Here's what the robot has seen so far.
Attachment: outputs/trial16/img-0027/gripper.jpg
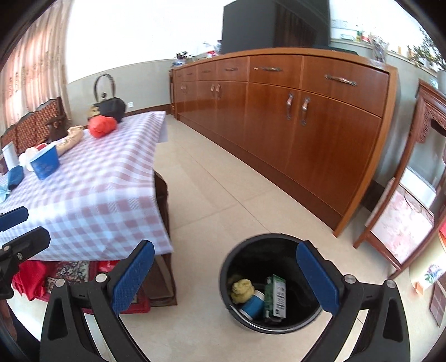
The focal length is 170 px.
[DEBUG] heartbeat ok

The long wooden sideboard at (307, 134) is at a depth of 26.2 inches.
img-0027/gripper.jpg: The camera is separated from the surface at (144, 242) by 3.8 inches.
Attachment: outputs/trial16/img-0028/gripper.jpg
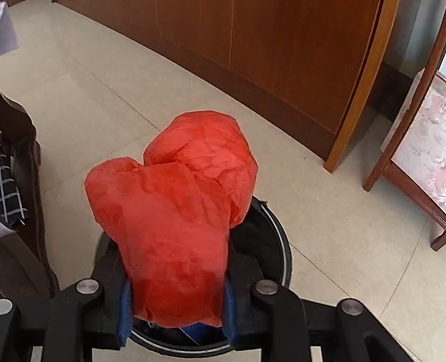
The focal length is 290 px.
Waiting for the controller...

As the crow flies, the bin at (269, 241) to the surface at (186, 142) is 11.3 inches.
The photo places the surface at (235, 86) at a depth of 34.3 inches.
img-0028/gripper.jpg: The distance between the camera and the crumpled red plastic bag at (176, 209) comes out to 3.7 inches.
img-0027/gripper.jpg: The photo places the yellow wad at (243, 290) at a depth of 16.4 inches.
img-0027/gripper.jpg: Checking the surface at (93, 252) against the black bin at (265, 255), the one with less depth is the surface at (93, 252).
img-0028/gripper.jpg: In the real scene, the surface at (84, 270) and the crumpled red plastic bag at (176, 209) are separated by 21.4 inches, point to point.
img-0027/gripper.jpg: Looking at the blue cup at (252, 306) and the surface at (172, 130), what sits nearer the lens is the blue cup at (252, 306).
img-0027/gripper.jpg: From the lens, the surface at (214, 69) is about 42.1 inches away.
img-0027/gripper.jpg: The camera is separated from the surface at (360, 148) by 18.4 inches.
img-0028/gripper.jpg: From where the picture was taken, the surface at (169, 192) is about 3.9 inches away.
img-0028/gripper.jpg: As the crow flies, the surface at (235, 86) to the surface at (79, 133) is 19.8 inches.
